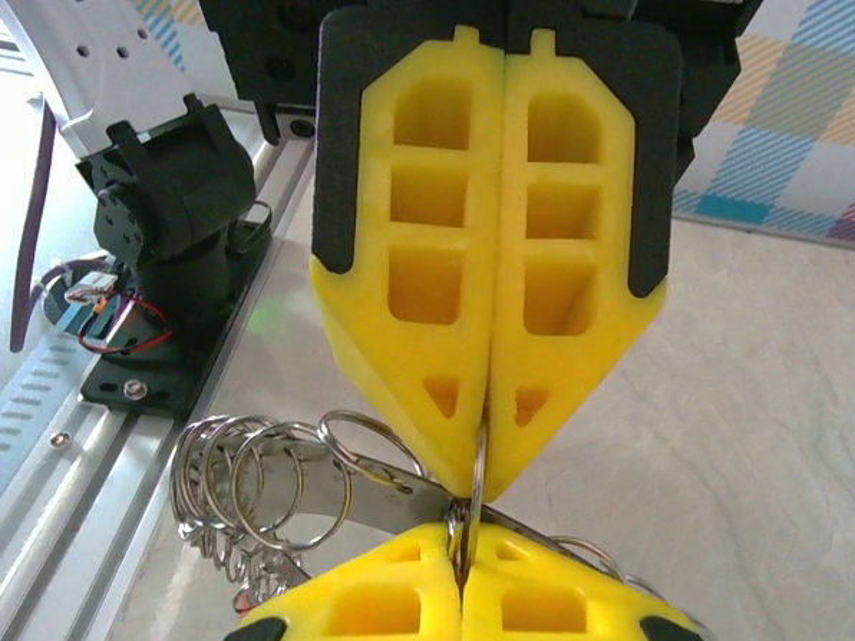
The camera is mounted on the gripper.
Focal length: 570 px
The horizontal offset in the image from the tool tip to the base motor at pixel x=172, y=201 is 15.8 cm to the left.
